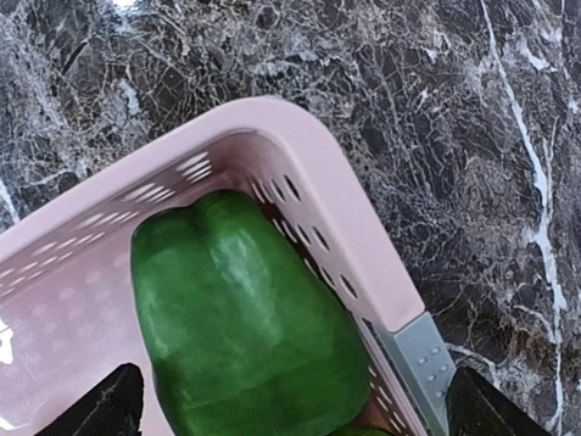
<question>Along the tool's pointing axis, how far past the tip is the green pepper at pixel column 258, row 356?</question>
<answer>~1.2 centimeters</answer>
<question>Move the end effector until it points at the green pepper at pixel column 258, row 356 — how far in each direction, sideways and vertical?</question>
<answer>left: 1.0 centimeters, up: 0.0 centimeters</answer>
